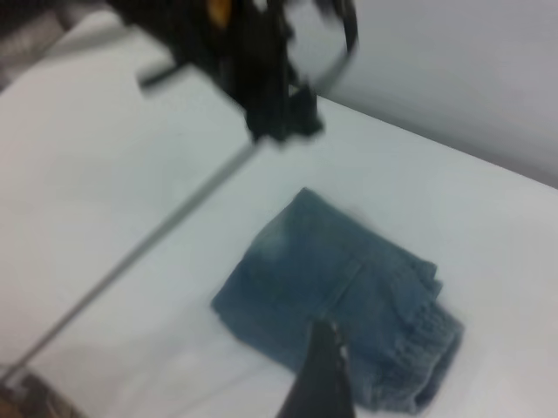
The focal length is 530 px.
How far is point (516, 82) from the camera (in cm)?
70.8
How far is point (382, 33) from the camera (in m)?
0.77
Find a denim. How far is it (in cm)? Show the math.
Location: (315, 266)
Edges: (248, 249), (447, 368)
Span in pixels = sqrt((447 - 248)**2 + (368 - 249)**2) = 232 px
True span ~ 28.3 cm
Distance = focal length * true span / span in pixels = 530 * 28.3 / 232 = 64.7 cm
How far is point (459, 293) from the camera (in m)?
0.67
